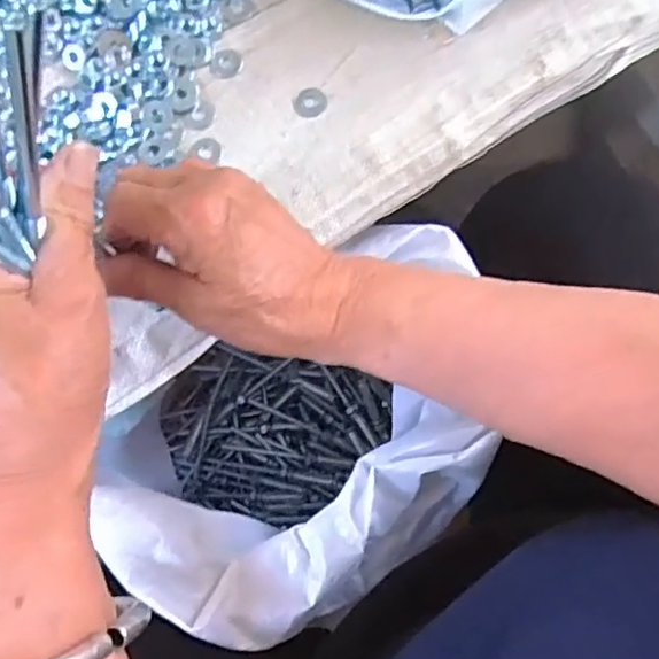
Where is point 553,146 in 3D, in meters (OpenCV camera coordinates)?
(0.248, -0.202, 0.747)

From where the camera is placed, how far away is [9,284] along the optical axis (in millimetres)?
235

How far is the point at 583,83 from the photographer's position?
41.9cm

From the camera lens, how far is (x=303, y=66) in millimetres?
410

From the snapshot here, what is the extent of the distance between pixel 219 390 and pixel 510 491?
327 mm

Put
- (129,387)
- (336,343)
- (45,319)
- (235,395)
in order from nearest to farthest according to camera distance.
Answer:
(45,319)
(336,343)
(129,387)
(235,395)

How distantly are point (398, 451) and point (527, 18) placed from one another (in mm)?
291

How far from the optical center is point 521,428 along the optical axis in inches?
11.78

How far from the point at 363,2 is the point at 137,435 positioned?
43.1 cm

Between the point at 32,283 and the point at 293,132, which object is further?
the point at 293,132

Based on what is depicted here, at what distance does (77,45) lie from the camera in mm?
410

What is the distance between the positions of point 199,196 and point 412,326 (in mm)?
108

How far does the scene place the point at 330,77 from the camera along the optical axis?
1.334 feet

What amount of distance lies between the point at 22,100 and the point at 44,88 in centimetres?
1.4

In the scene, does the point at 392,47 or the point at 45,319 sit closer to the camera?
the point at 45,319

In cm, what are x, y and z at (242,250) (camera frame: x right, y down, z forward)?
(-3.7, -3.4, 29.0)

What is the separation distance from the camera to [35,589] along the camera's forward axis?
0.233m

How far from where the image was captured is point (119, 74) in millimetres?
403

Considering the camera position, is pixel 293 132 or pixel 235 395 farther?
pixel 235 395

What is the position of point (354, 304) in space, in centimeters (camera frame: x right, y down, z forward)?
(1.1, -1.1, 30.1)

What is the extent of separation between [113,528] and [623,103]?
580mm

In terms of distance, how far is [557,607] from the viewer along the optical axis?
0.266m

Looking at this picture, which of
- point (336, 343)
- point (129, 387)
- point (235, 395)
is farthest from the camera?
point (235, 395)
